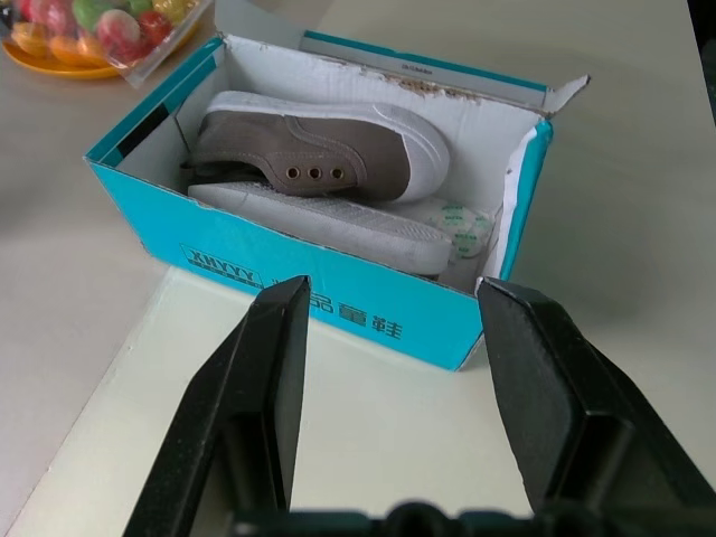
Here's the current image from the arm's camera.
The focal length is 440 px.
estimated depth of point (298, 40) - 13.1 in.
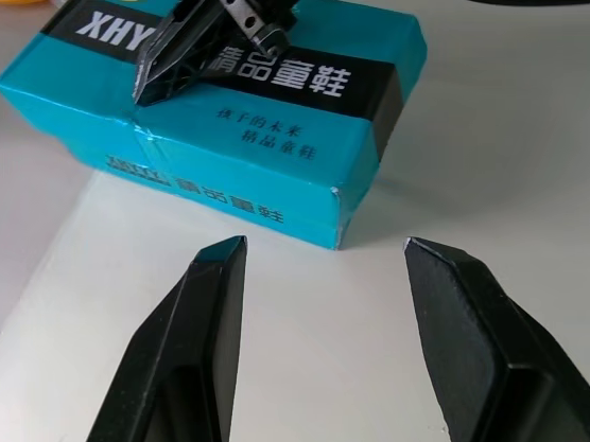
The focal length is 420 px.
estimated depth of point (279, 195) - 8.5 in.
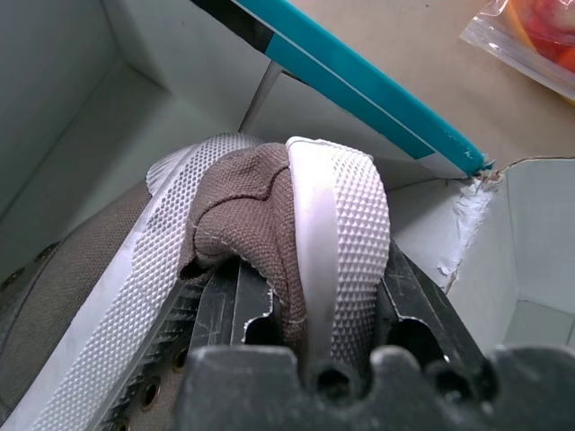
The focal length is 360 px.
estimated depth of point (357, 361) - 2.6 in.
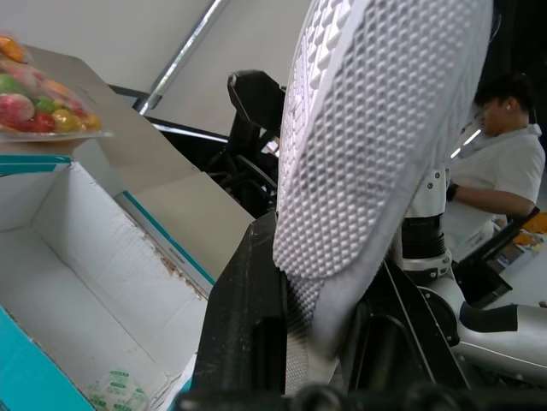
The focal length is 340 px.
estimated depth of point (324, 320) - 2.5 in.
